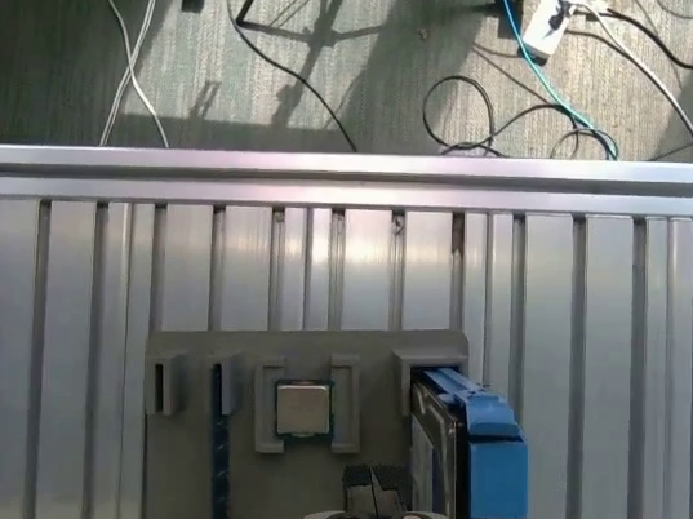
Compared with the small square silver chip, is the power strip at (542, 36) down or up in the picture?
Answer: Up.
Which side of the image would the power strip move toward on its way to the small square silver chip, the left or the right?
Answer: Left.
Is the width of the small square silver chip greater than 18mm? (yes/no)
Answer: Yes.
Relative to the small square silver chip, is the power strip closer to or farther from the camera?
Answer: Farther.
